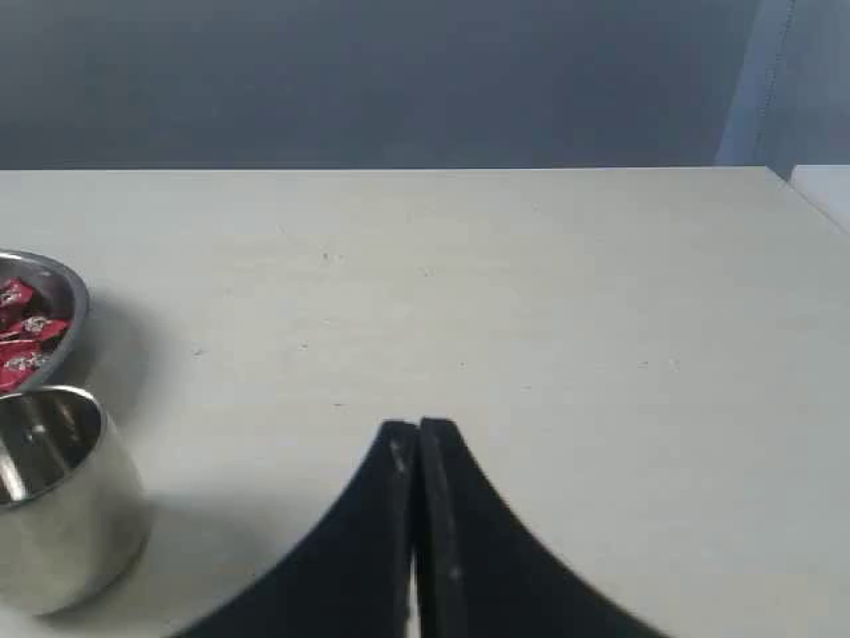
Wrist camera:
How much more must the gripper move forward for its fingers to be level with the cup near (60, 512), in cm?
10 cm

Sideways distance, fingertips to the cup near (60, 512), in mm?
Left: 134 mm

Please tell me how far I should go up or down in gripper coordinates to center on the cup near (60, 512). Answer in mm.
Down: 92 mm

